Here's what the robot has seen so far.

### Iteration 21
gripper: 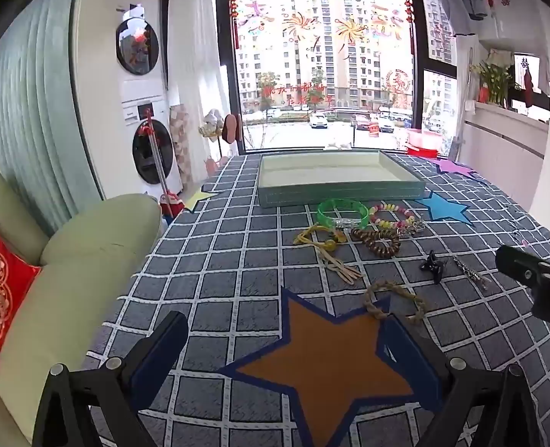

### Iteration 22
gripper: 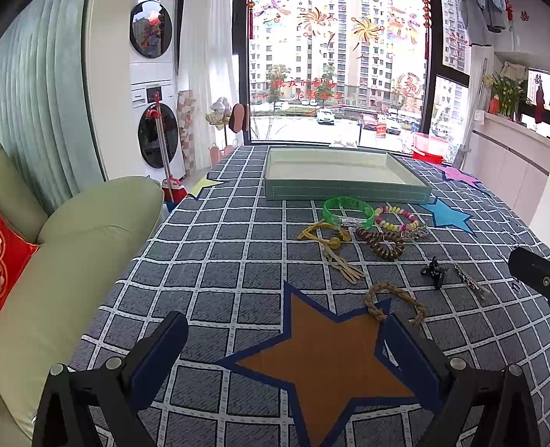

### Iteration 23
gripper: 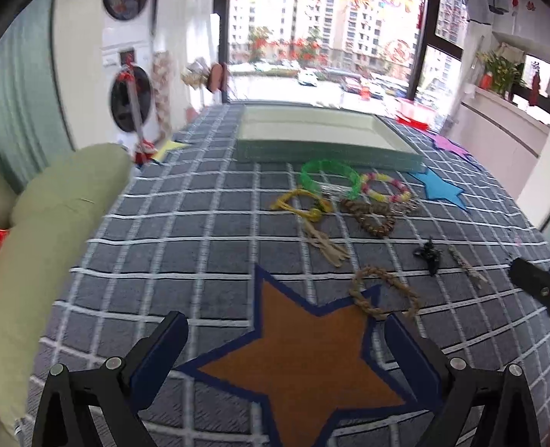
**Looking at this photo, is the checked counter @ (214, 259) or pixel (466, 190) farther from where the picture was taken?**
pixel (466, 190)

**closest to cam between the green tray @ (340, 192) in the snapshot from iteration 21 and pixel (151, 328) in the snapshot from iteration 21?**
pixel (151, 328) in the snapshot from iteration 21

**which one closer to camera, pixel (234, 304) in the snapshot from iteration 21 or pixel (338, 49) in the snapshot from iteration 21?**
pixel (234, 304) in the snapshot from iteration 21

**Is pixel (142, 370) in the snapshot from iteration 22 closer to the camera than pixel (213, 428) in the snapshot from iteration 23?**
yes

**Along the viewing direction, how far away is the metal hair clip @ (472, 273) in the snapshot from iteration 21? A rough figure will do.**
around 195mm

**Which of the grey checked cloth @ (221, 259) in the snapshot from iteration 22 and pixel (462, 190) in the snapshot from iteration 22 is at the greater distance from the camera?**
pixel (462, 190) in the snapshot from iteration 22

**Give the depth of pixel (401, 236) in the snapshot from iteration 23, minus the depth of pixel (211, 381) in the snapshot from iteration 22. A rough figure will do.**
84mm

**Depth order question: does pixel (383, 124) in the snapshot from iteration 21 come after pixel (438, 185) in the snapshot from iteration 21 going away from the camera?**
yes

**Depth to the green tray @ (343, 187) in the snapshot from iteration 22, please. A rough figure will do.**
around 347mm

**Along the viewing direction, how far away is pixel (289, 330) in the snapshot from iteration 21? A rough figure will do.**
around 177mm

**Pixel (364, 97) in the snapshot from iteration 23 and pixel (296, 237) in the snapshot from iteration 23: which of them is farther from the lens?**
pixel (364, 97) in the snapshot from iteration 23

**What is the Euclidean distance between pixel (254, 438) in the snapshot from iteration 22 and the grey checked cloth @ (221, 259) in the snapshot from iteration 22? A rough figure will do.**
around 182mm

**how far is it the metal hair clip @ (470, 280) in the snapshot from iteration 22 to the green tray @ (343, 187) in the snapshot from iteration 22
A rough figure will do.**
around 225mm

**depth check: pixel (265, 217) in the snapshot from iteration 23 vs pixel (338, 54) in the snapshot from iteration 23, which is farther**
pixel (338, 54) in the snapshot from iteration 23

